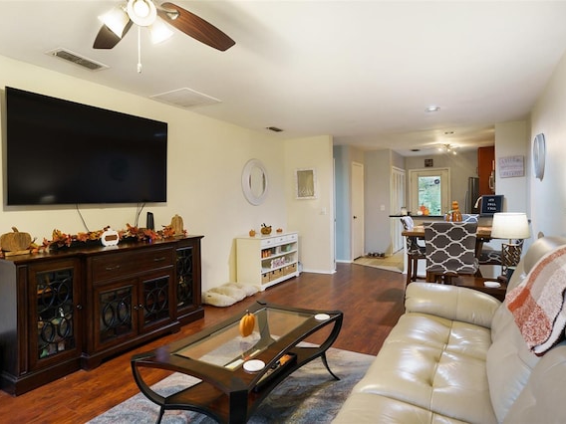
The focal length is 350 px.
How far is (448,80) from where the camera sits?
10.8 ft

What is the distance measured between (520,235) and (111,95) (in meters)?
3.91

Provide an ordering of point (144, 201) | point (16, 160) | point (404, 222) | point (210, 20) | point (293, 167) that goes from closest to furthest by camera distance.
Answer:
point (210, 20)
point (16, 160)
point (144, 201)
point (404, 222)
point (293, 167)

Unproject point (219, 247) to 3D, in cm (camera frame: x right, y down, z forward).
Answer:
(-87, 48, 482)

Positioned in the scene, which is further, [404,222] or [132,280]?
[404,222]

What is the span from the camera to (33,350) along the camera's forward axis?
7.68 feet

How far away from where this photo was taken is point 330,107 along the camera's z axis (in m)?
4.21

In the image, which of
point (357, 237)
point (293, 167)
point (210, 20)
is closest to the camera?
point (210, 20)

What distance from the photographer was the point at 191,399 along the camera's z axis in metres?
1.80

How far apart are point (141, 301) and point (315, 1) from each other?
2.63 meters

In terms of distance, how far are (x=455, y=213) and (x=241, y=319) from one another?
12.5ft

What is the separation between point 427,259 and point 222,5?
3085mm

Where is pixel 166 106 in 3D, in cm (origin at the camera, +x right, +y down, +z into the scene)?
(-131, -119, 398)

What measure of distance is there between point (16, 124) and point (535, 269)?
3.38 m

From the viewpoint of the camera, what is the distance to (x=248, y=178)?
17.7ft

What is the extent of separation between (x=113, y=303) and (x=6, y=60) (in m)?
2.03

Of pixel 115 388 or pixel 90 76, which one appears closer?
pixel 115 388

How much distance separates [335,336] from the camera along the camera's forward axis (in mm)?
2444

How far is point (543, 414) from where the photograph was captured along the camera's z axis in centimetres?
94

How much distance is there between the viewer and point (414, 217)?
20.1ft

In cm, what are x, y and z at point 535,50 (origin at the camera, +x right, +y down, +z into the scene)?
(191, -122, 268)

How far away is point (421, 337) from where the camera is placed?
1.98m

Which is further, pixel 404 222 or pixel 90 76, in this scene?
pixel 404 222
